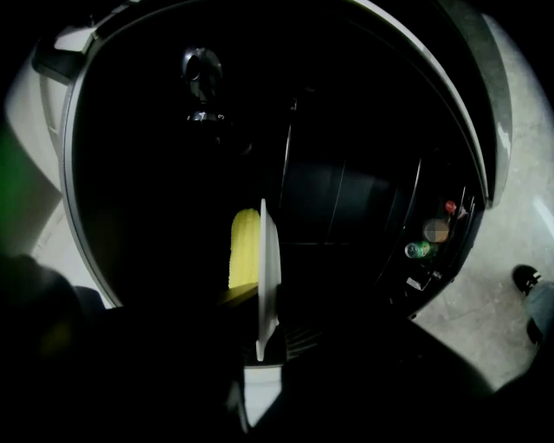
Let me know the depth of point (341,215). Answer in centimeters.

39.3 cm.

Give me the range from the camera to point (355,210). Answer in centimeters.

39.4 cm.

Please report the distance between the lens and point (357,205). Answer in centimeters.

38.8 cm.

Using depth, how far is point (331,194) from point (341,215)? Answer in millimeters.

80 mm.

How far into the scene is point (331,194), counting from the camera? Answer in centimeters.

36.5 cm.

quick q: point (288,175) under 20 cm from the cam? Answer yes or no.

No.

